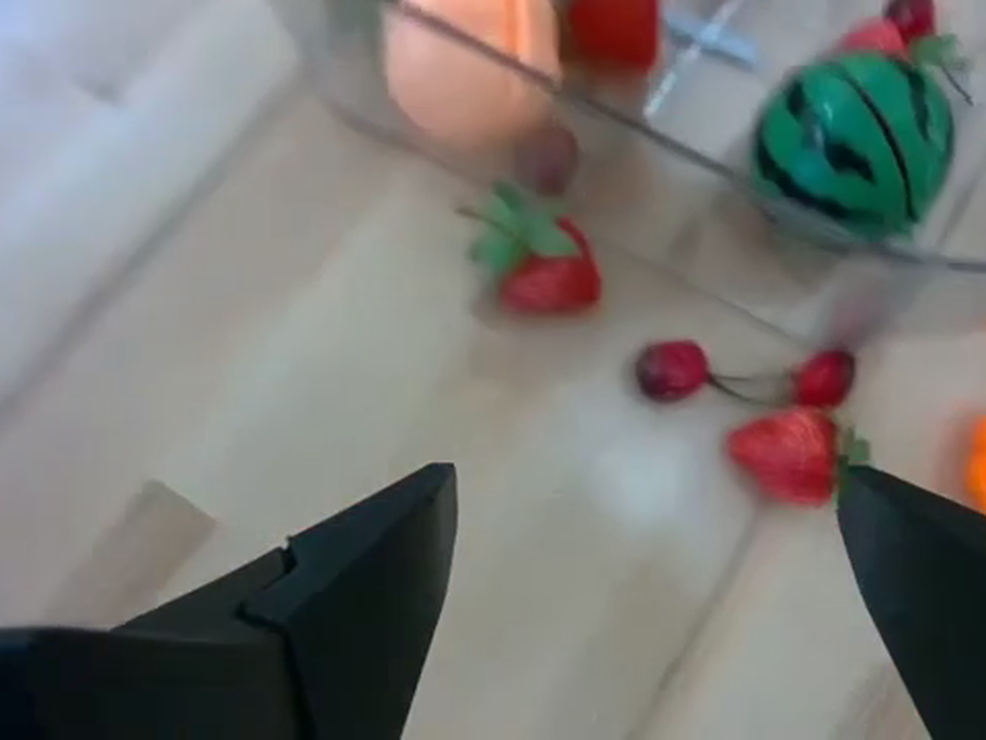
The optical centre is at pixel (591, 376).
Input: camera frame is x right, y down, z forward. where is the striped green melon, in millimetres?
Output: [74, -63, 187]
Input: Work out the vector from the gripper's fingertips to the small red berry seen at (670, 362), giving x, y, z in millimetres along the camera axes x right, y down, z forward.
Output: [16, -24, 107]
